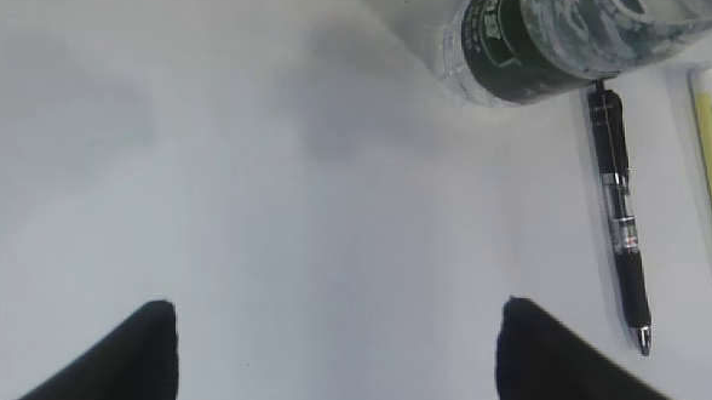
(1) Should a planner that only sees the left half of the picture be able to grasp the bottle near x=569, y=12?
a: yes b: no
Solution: b
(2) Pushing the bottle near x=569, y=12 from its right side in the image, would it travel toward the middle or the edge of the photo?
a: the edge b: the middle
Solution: b
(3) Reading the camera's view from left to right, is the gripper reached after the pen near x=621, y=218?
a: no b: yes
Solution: a
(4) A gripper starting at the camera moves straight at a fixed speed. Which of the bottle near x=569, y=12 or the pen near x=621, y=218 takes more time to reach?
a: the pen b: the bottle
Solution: a
